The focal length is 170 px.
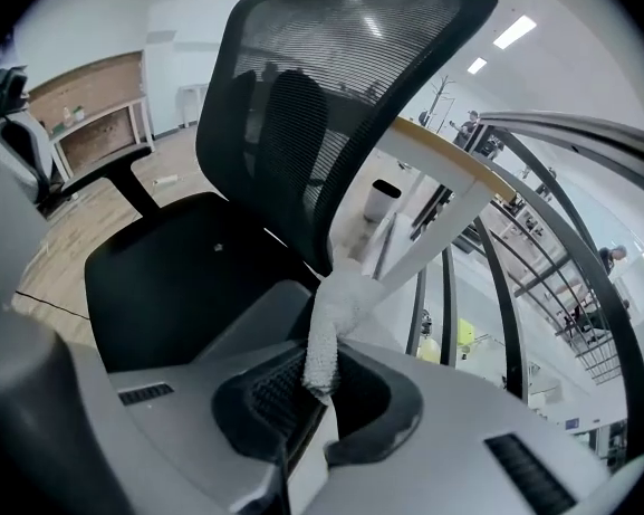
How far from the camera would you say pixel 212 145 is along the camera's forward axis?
12.12 inches

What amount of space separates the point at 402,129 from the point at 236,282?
418 millimetres

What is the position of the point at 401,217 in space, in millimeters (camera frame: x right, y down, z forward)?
(656, -334, 1295)

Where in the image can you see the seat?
(179,268)

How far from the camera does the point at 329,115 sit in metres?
0.170

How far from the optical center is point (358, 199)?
1485 mm

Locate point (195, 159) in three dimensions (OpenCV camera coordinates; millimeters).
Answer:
(-1353, -1042, 1411)

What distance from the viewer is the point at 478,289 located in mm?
987

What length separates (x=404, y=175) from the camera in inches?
87.97

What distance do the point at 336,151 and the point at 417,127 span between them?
0.548 ft

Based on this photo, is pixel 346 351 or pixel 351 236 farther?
pixel 351 236

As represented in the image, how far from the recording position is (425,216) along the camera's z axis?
1011 millimetres

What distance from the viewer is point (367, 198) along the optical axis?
4.072 feet

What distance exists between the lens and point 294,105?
0.185 m

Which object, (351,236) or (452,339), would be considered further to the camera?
(351,236)

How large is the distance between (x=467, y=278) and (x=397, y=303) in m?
0.804

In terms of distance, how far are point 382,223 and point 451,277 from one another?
92.7 centimetres

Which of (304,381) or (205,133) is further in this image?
(205,133)

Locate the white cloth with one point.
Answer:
(329,326)
